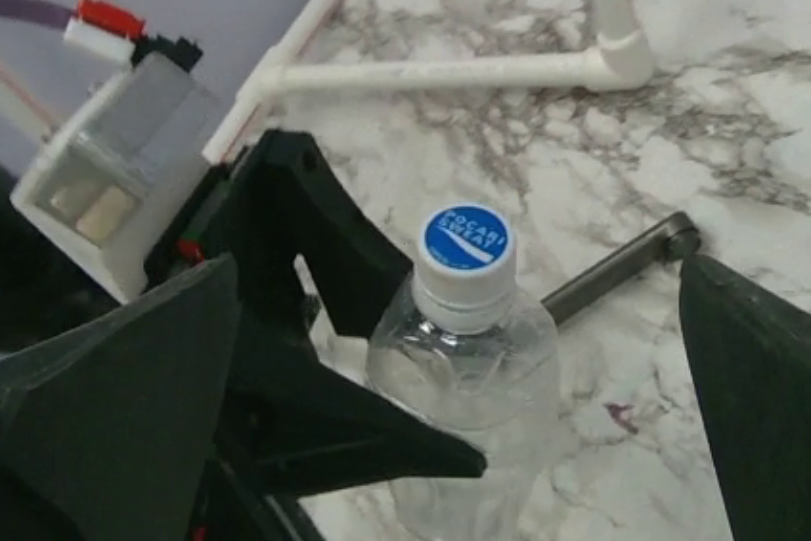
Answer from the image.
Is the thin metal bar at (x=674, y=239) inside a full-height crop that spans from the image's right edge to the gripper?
yes
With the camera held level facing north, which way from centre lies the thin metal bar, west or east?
east
